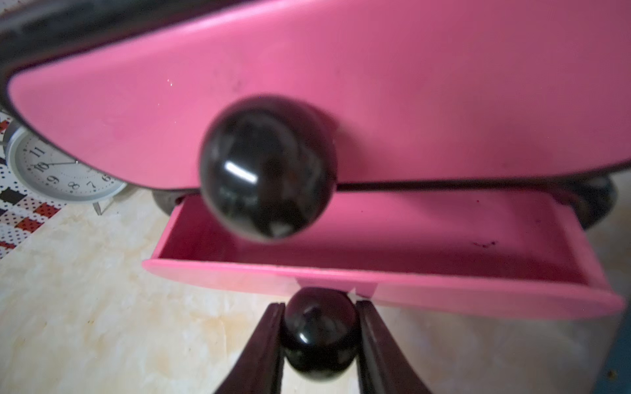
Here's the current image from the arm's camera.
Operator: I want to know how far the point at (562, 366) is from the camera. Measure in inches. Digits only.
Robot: 5.1
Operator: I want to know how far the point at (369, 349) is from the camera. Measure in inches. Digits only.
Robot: 2.8
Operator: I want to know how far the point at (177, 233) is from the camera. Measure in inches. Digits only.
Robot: 4.6
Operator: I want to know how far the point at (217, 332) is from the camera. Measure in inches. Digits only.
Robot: 7.4
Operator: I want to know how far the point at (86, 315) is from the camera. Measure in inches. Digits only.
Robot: 9.1
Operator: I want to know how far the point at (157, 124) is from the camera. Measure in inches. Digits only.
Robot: 2.5
